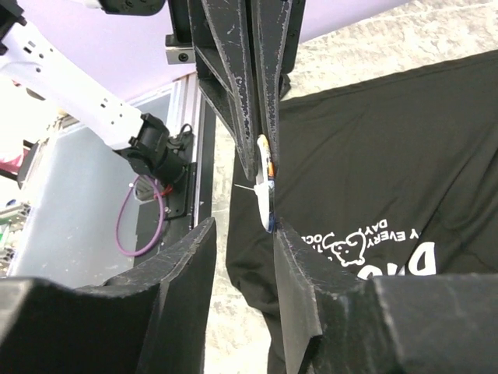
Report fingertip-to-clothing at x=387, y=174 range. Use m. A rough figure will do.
0.36 m
